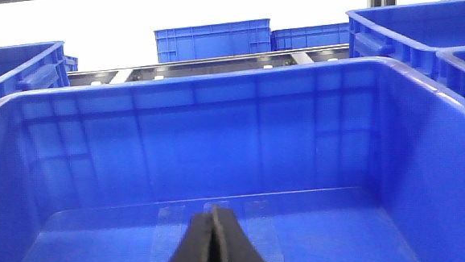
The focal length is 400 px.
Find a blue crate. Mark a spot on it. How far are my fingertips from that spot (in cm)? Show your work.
Where the fingertips would meet: at (215, 241), depth ~ 11.7 cm
Blue crate: at (244, 37), depth ~ 149.9 cm
Forward = object depth - fingertip depth = 149.9 - 11.7 = 138.2 cm
Right of the fingertips ~ 14.5 cm
Down from the fingertips ~ -39.1 cm
Total distance = sqrt(forward**2 + right**2 + down**2) = sqrt(138.2**2 + 14.5**2 + (-39.1)**2) = 144.4 cm
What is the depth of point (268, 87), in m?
0.441
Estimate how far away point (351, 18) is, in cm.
71.6
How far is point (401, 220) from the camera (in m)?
0.407
